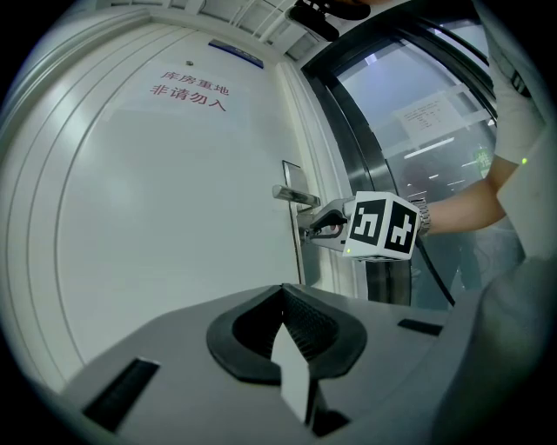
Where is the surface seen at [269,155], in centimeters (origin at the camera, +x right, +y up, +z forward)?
(-2.5, 16.5, 30.0)

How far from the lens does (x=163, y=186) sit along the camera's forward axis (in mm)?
153

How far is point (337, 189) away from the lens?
38.3 centimetres

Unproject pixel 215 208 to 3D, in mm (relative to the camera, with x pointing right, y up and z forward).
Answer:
(-104, 23, 200)

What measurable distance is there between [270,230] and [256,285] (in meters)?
0.107

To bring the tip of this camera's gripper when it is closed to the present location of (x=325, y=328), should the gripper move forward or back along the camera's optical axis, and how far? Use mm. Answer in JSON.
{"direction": "back", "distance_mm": 49}

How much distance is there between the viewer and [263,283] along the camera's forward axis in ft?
0.738

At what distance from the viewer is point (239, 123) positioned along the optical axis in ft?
0.860

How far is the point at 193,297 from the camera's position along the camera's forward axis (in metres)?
0.152

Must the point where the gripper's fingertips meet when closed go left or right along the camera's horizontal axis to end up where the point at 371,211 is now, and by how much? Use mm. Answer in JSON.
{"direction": "right", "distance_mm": 96}

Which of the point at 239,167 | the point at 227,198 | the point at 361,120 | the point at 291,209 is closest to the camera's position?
the point at 227,198

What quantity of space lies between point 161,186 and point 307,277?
33.2 centimetres

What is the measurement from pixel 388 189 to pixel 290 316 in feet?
2.332

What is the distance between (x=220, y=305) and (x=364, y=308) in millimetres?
91

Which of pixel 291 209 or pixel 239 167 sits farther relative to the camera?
pixel 291 209

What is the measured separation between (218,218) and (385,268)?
2.275 feet

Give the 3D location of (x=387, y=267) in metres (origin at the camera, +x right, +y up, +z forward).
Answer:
(0.508, -0.213, 0.498)

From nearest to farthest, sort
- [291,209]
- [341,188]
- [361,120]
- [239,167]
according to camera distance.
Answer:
[239,167] → [291,209] → [341,188] → [361,120]

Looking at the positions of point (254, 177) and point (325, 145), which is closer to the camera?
point (254, 177)

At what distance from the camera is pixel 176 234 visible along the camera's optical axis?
157 mm

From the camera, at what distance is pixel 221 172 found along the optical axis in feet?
0.713

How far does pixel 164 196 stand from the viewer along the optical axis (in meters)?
0.153

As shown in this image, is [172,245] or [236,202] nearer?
[172,245]

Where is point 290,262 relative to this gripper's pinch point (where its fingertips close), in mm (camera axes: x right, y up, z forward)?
(15, -34, 164)

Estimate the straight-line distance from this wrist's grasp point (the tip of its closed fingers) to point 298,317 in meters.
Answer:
0.031

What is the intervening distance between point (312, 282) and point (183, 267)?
27.3cm

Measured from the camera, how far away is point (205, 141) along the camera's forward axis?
20.6 centimetres
